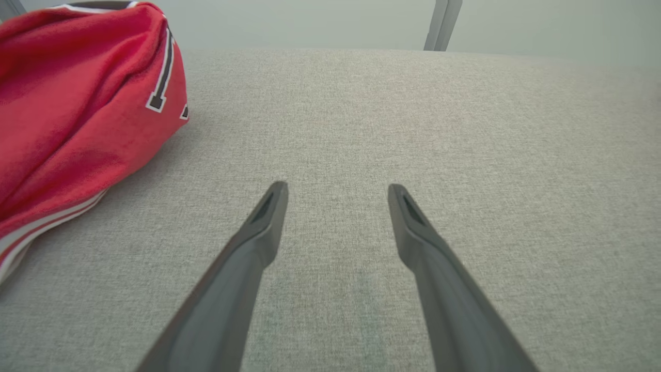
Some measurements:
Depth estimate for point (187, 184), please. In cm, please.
Somewhere near 17.7 cm.
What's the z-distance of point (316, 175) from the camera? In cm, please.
The camera is 18.6 cm from point (316, 175).
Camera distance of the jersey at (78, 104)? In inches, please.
Approximately 5.1 in.
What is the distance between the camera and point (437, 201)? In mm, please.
I'd estimate 178 mm.
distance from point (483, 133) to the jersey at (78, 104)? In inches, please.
About 11.4 in apart.
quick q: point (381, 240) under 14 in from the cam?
Yes.
